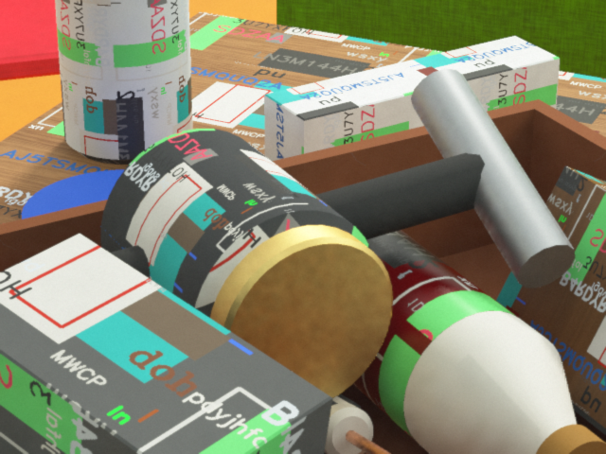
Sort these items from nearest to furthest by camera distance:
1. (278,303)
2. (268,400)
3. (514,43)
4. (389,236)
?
1. (268,400)
2. (278,303)
3. (389,236)
4. (514,43)

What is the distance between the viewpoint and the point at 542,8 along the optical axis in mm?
1266

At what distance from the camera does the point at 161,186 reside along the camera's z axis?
707mm

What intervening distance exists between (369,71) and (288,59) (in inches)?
5.42

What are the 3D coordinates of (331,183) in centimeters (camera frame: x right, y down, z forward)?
(1.4, -2.1, 82.5)

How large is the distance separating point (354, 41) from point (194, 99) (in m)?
0.146

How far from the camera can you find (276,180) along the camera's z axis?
69.7 cm

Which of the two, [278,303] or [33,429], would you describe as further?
[278,303]

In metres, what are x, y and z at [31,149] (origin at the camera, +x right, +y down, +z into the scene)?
(-0.160, -0.045, 1.007)

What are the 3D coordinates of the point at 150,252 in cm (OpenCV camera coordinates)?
(-6.2, 1.0, 69.6)

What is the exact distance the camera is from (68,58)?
3.171 ft

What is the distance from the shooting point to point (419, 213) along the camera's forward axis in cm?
72.9

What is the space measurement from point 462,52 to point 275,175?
1.185 feet

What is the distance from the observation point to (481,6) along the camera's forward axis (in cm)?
128.6

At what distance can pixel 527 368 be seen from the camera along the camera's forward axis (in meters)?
0.673

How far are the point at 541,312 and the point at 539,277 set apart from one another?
3.2cm

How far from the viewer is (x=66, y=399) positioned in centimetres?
54.0

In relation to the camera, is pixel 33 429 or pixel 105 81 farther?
pixel 105 81

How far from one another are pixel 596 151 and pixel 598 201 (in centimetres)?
10.0

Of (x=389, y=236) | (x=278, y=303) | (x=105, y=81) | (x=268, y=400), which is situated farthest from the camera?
(x=105, y=81)

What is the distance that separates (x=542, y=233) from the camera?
0.710 meters

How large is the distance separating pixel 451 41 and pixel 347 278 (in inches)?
26.28

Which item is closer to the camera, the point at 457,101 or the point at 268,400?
the point at 268,400
